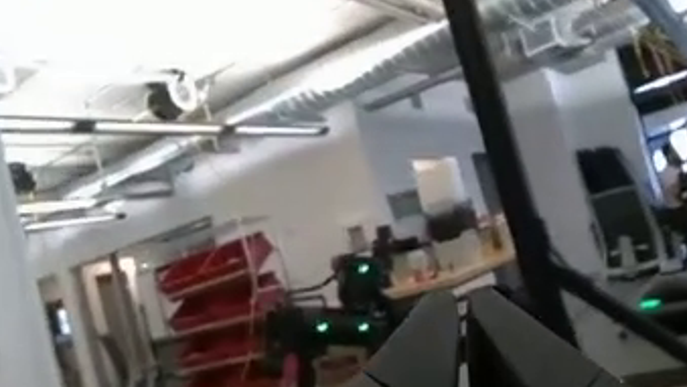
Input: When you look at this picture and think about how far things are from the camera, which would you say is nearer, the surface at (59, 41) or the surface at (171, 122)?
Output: the surface at (59, 41)
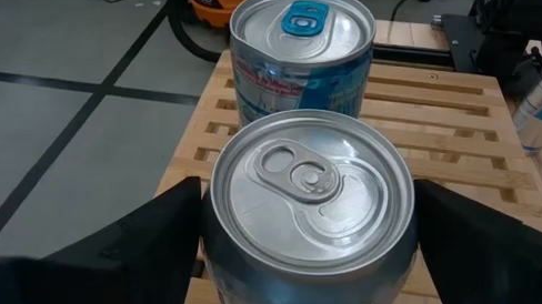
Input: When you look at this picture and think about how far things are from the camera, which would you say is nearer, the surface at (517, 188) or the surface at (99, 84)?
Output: the surface at (517, 188)
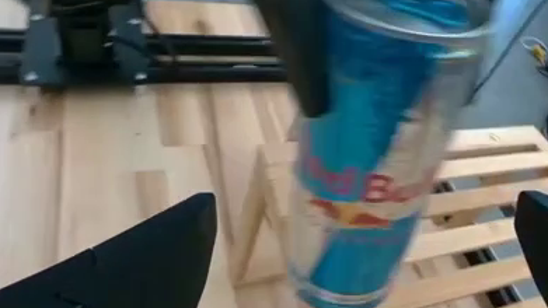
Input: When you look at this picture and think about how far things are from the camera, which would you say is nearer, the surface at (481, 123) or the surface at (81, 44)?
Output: the surface at (81, 44)
